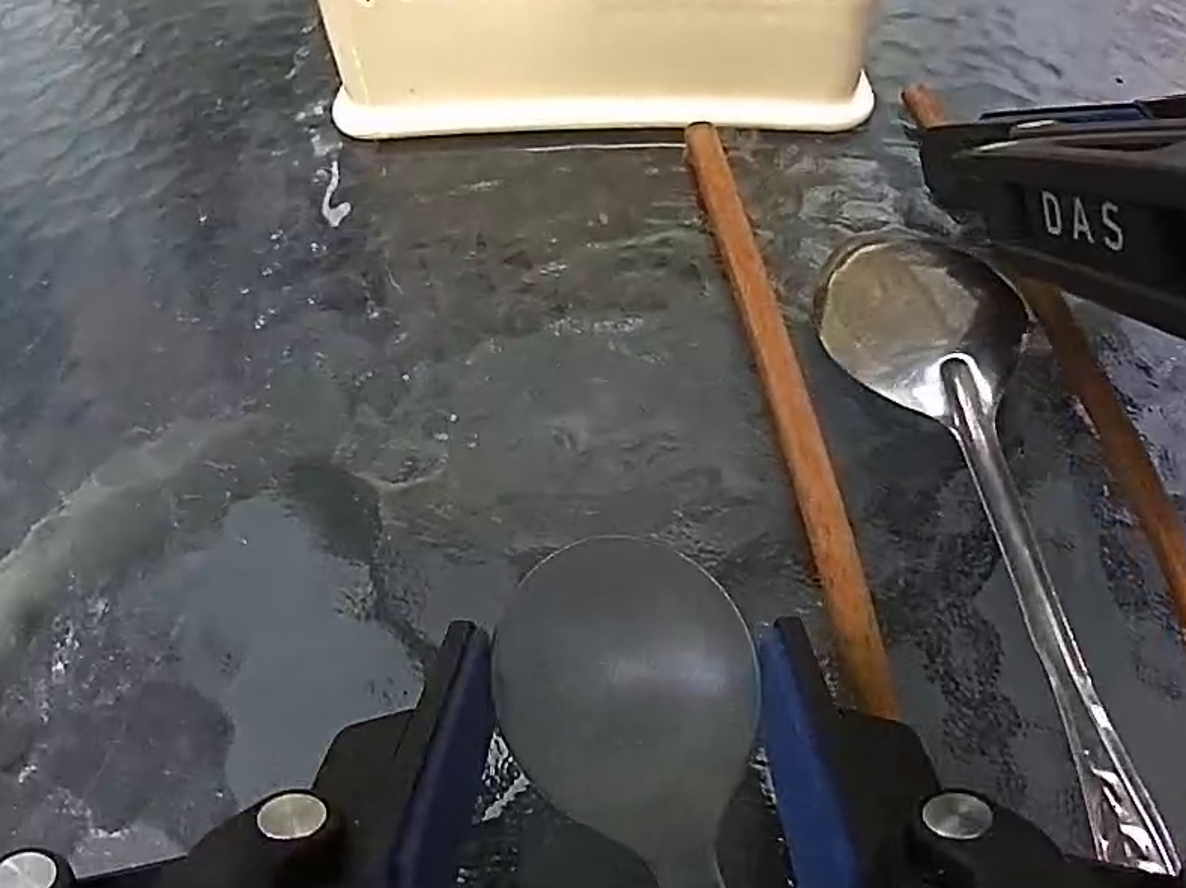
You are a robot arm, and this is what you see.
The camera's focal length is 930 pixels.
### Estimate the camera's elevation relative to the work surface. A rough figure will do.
The camera is at 13 centimetres.

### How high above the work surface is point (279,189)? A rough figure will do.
Its height is 0 centimetres.

